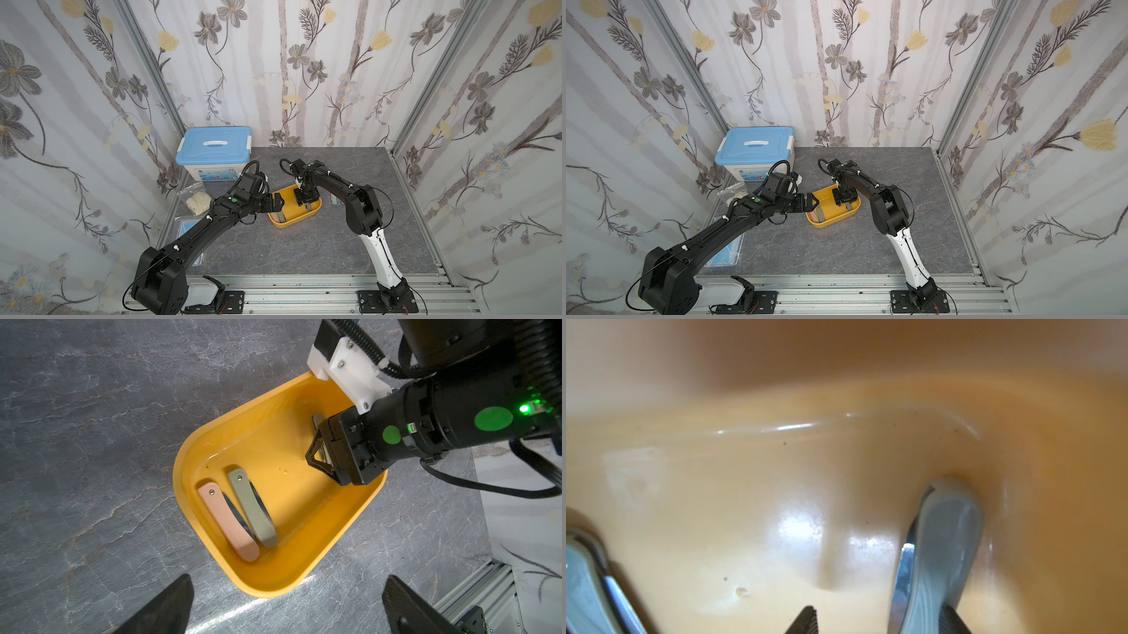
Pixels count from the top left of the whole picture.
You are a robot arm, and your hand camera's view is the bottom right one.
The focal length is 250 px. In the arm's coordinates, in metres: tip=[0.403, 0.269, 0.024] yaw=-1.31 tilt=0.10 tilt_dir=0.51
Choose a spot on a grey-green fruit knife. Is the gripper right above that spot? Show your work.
Grey-green fruit knife: at (932, 579)
Going straight down, the gripper lands at: (875, 598)
Offset right in the picture ≈ 0.020 m
Offset up in the picture ≈ 0.020 m
Picture right, in the arm's axes = (cos(yaw), sin(yaw)) = (cos(-1.31), sin(-1.31)) = (0.258, -0.966)
Picture up, in the arm's axes = (-sin(yaw), cos(yaw)) = (0.966, 0.258)
Move = offset right * picture right + offset up * picture up = 0.020 * (0.258, -0.966) + 0.020 * (0.966, 0.258) = (0.024, -0.014) m
Target = tip + move = (0.403, 0.269) + (0.024, -0.014) = (0.427, 0.255) m
Length of the move = sqrt(0.024^2 + (-0.014)^2) = 0.028 m
Lined up (within 0.02 m)? 0.028 >= 0.02, so no
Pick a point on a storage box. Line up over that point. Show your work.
Storage box: at (744, 495)
Going straight down, the gripper lands at: (875, 598)
Offset right in the picture ≈ -0.047 m
Offset up in the picture ≈ 0.044 m
Picture right, in the arm's axes = (cos(yaw), sin(yaw)) = (cos(-1.31), sin(-1.31)) = (0.258, -0.966)
Picture up, in the arm's axes = (-sin(yaw), cos(yaw)) = (0.966, 0.258)
Move = offset right * picture right + offset up * picture up = -0.047 * (0.258, -0.966) + 0.044 * (0.966, 0.258) = (0.030, 0.057) m
Target = tip + move = (0.403, 0.269) + (0.030, 0.057) = (0.433, 0.326) m
Length of the move = sqrt(0.030^2 + 0.057^2) = 0.064 m
Lined up before the move (within 0.02 m)? 0.064 >= 0.02, so no
